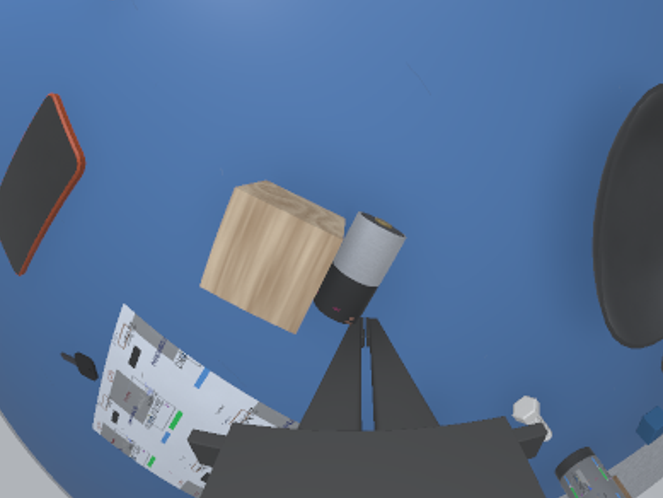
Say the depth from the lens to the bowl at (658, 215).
14.0 cm
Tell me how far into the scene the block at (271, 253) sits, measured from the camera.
11.9 cm
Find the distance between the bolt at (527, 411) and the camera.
17.3 cm
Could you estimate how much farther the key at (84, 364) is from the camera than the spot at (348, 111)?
5.9 cm
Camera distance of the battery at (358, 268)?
14.0 cm
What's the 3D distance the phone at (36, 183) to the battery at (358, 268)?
24.2 cm
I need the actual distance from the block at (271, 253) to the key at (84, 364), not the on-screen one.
23.6 cm
